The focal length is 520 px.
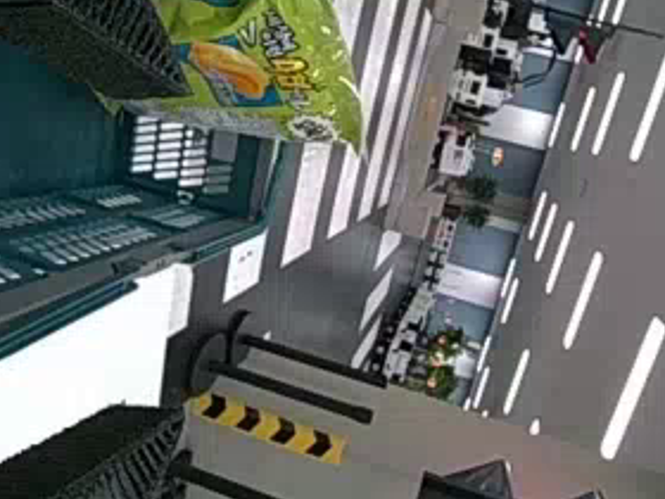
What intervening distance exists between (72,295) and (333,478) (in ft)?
8.331

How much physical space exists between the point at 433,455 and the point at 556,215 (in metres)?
8.132

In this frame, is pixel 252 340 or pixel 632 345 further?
pixel 632 345

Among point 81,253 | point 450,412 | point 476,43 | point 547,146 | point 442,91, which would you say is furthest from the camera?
point 547,146

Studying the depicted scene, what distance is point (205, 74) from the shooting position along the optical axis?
343mm

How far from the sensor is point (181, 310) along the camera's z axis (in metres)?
2.312

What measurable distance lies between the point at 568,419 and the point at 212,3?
19.367 ft

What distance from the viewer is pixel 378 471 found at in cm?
248.8

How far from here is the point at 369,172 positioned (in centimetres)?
501.0

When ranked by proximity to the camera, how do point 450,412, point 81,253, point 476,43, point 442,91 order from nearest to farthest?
point 81,253 → point 450,412 → point 442,91 → point 476,43

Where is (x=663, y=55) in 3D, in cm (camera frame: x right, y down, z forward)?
(378.2, -221.9, 552.5)

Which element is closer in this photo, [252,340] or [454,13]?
[252,340]

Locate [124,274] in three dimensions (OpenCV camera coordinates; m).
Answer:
(-0.119, 0.014, 0.308)

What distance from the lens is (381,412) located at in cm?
290.3

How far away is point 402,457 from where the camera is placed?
2.541 metres

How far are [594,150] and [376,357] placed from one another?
5.106 metres

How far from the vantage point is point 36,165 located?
41.7 cm

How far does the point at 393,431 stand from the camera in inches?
108.04

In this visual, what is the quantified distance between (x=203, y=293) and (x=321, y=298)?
2276 millimetres

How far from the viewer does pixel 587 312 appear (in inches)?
226.72

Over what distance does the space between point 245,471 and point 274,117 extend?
263.6cm

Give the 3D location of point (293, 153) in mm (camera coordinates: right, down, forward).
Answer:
(-215, -549, 2978)
